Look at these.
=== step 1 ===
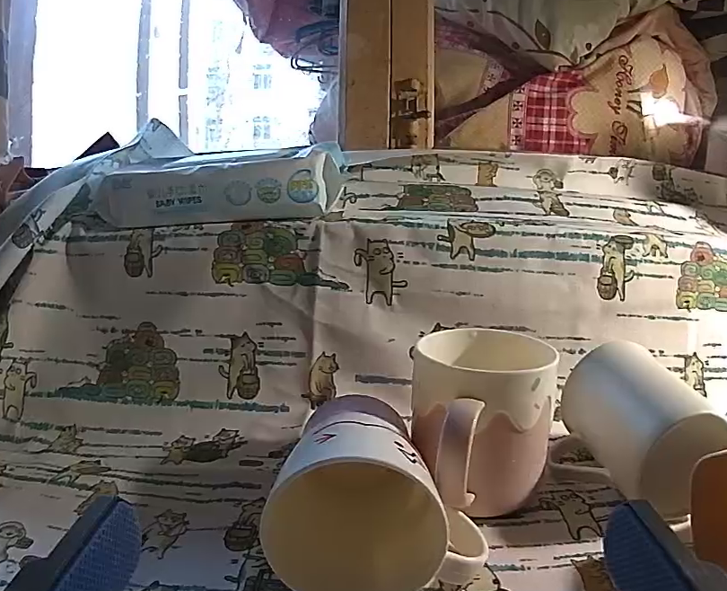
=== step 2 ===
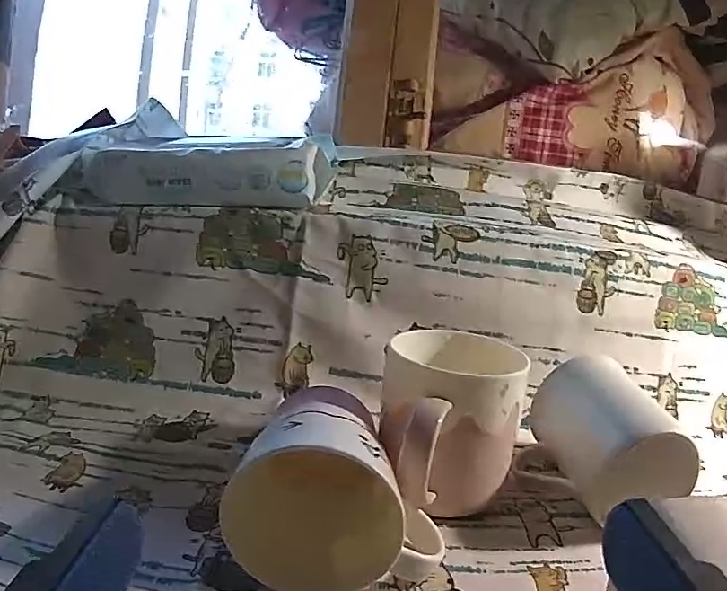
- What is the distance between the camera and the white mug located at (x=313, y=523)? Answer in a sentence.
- That's 21.6cm.
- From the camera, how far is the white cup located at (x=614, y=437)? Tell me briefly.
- Looks like 27.7cm.
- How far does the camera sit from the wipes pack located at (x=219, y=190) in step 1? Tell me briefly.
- 42.1cm.
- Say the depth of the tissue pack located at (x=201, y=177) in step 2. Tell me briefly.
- About 42.1cm from the camera.
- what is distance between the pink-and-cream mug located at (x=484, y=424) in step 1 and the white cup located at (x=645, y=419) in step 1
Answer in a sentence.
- I'd say 9.5cm.
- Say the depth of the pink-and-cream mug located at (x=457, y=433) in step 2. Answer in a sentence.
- Its depth is about 27.5cm.
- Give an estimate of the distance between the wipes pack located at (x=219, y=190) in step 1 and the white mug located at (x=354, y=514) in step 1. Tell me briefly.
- About 29.2cm apart.
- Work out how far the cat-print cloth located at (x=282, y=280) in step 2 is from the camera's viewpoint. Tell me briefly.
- 43.4cm or so.
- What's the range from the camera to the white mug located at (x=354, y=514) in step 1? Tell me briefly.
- Roughly 21.2cm from the viewpoint.
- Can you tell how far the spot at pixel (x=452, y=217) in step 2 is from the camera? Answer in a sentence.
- Its depth is about 48.6cm.
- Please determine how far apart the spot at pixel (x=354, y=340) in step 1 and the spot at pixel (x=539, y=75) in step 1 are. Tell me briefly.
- Roughly 39.2cm.
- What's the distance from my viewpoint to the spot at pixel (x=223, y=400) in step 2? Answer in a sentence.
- It's roughly 41.7cm from the lens.
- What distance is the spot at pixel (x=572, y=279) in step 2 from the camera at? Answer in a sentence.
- The depth is 43.4cm.
